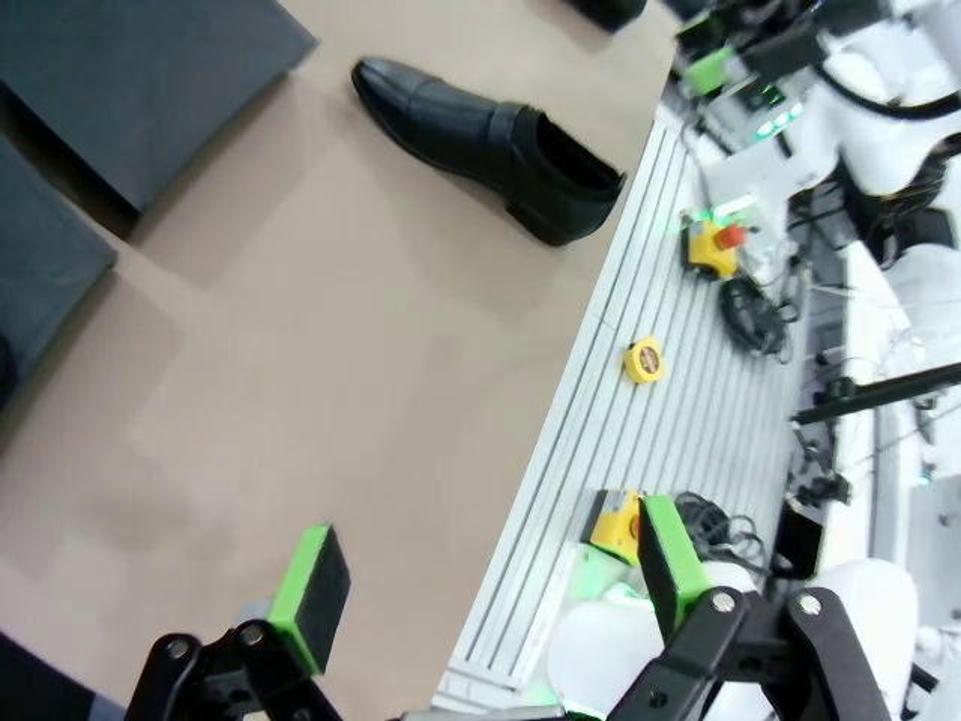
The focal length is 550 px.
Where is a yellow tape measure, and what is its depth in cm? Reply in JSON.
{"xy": [644, 359], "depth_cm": 73.2}
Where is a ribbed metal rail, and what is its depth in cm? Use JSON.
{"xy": [601, 436], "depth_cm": 69.5}
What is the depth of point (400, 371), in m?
0.43
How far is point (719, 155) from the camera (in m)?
0.98
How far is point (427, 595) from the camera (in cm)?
39.8
